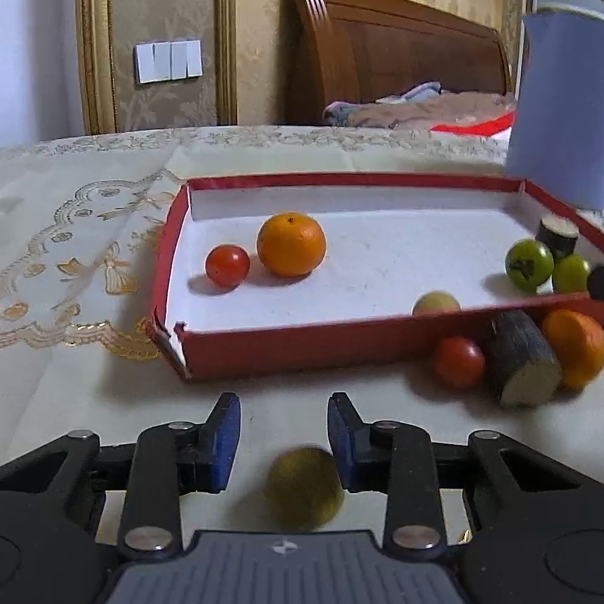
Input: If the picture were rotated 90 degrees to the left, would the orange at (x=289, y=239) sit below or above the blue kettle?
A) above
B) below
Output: B
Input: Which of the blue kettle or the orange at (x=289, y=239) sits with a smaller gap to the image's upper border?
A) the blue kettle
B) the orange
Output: A
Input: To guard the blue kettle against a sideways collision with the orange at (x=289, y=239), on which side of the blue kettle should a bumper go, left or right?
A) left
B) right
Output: A
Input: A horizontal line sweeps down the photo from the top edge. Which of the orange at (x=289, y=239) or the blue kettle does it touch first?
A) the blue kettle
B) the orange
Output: A
